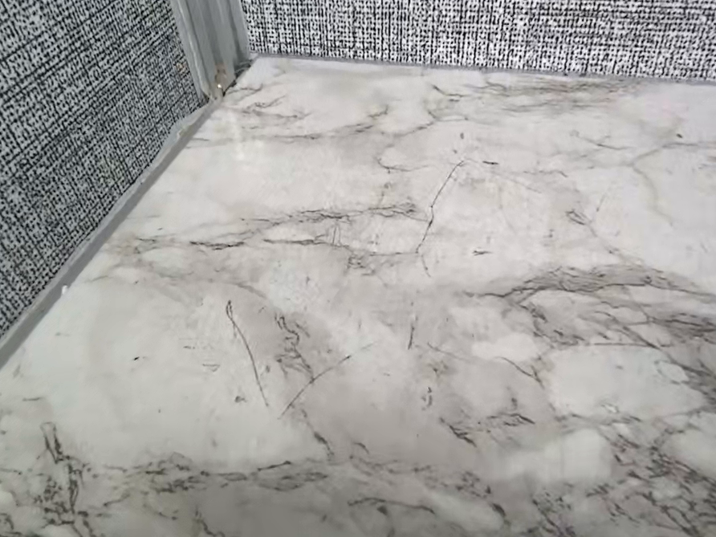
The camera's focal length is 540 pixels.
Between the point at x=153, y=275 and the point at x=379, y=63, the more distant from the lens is the point at x=379, y=63.
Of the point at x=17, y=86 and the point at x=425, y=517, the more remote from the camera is the point at x=17, y=86.
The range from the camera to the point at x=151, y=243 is 12 inches.
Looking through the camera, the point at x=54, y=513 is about 8 inches away.
